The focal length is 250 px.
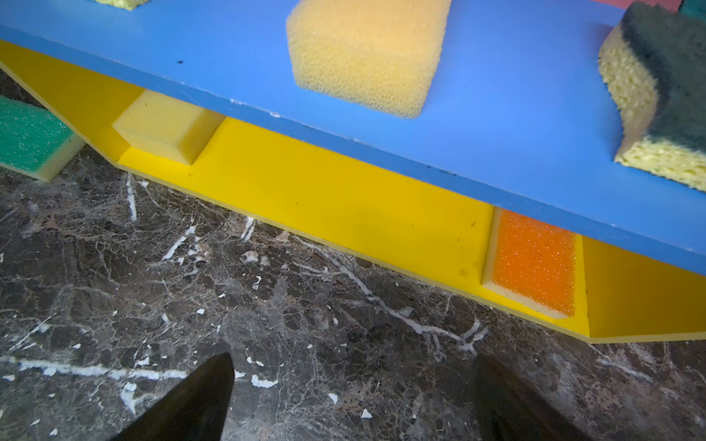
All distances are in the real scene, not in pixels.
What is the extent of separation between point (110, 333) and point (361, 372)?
21.3cm

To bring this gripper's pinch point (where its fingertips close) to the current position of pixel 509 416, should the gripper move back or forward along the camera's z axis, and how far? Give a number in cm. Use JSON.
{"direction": "back", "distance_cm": 2.2}

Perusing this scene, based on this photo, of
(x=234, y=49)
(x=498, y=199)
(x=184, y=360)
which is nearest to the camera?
(x=498, y=199)

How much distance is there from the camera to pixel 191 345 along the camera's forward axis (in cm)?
20.7

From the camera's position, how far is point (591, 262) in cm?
24.1

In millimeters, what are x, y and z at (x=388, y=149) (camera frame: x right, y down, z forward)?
(18, -35, 117)

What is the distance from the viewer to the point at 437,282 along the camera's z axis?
0.23 metres

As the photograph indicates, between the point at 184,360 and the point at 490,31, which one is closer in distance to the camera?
the point at 490,31

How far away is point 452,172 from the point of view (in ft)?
0.38

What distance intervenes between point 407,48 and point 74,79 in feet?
0.93

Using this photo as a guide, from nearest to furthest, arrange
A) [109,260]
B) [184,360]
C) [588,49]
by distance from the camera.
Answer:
1. [588,49]
2. [184,360]
3. [109,260]

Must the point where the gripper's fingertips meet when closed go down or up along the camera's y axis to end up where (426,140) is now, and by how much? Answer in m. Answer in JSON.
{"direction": "up", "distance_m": 0.091}

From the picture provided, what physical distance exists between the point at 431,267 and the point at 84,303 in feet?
1.02

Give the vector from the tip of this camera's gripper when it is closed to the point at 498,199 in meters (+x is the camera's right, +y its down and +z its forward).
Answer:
(0.071, -0.063, 0.022)

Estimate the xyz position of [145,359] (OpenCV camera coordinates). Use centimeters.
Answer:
(-16.7, 10.0, 20.1)

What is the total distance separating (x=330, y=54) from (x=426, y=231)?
18.3 centimetres

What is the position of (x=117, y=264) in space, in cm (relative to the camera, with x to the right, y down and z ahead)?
(-21.7, 3.1, 23.0)

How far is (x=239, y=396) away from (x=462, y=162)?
222mm

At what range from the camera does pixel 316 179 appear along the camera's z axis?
10.53 inches

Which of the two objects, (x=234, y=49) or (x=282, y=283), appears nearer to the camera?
(x=234, y=49)

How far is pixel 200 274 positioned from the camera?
0.759 feet

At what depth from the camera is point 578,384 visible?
0.705ft

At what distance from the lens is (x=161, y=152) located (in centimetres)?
25.6

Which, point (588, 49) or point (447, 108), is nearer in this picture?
point (447, 108)

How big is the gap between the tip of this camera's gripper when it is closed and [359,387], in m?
0.13

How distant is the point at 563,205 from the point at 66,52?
10.44 inches

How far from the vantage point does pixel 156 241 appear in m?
0.24
